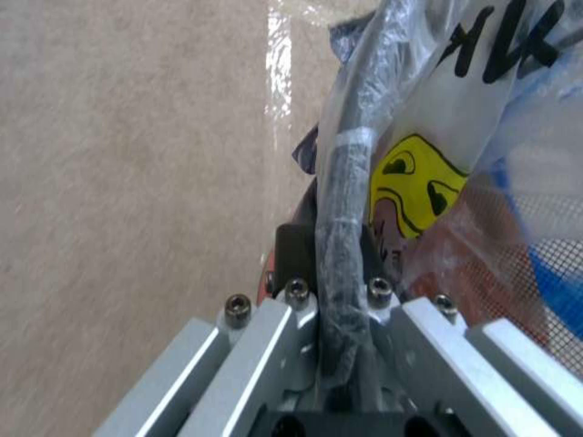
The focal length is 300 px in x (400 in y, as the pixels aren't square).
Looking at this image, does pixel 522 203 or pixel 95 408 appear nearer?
pixel 522 203

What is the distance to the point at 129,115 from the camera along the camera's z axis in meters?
0.426

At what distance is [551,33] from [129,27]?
0.528m

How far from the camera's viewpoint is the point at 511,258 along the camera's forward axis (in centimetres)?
21.0

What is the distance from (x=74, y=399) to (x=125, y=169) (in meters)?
0.216

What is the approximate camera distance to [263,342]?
7.6 centimetres

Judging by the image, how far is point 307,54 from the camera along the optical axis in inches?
22.04

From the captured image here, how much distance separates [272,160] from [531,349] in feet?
1.387

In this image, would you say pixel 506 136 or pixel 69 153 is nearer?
pixel 506 136

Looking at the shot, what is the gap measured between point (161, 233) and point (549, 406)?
40.1 cm

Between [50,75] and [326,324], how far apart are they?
50.6 cm

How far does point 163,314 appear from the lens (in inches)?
14.51

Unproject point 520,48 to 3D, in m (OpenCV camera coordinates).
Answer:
(0.108, -0.060, 0.138)

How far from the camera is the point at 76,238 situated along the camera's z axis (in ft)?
1.199

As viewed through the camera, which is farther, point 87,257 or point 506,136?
point 87,257

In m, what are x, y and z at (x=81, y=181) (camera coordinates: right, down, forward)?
(-0.274, -0.036, 0.385)

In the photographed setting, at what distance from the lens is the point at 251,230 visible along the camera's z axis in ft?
1.412

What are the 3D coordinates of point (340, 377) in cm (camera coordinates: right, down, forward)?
(1.5, 3.6, 9.0)

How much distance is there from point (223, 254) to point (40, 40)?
13.92 inches

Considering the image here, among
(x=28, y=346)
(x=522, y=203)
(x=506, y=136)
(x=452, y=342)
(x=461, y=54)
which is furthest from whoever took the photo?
(x=28, y=346)

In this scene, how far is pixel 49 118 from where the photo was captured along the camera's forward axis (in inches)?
15.64

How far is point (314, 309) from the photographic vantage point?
9.4 cm

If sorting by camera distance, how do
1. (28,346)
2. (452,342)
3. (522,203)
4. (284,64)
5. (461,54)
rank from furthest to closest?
1. (284,64)
2. (28,346)
3. (522,203)
4. (461,54)
5. (452,342)
